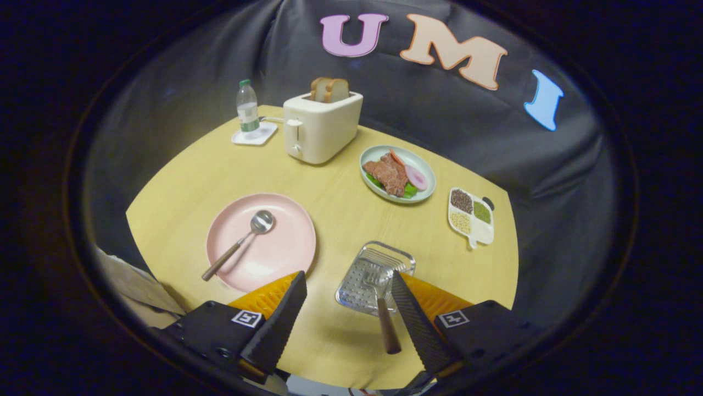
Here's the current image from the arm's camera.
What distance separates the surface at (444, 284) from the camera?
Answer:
About 28.9 centimeters.
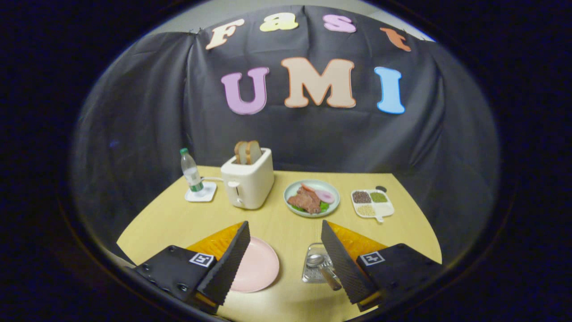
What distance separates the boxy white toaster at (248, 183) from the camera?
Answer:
About 41.2 centimeters.
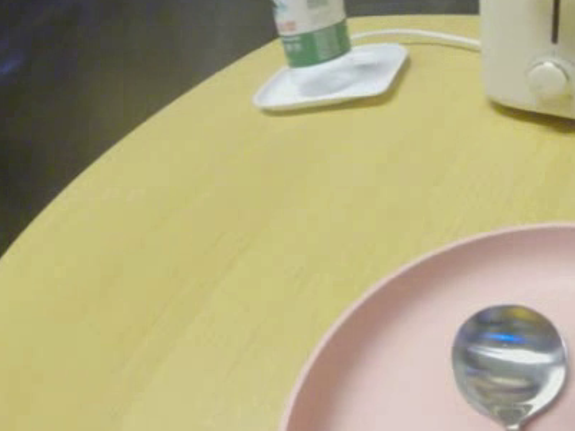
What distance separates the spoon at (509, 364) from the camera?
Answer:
About 15.0 centimeters.
